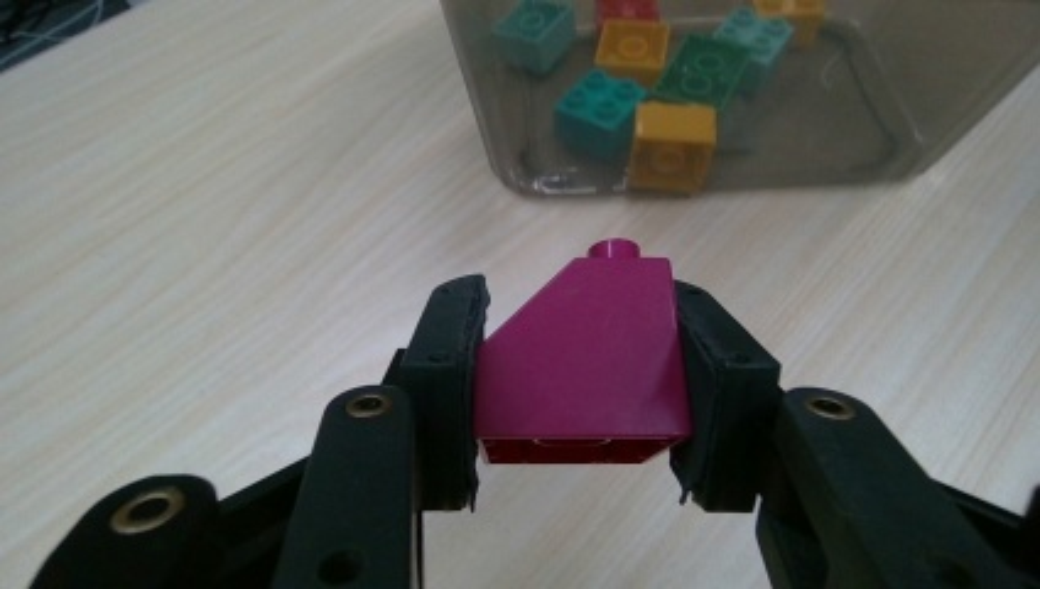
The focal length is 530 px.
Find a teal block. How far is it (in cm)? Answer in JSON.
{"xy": [594, 114], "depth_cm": 19.2}
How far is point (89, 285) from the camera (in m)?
0.244
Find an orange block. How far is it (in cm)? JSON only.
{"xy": [673, 146], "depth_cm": 20.7}
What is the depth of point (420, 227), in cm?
24.5
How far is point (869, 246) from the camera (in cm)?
21.9
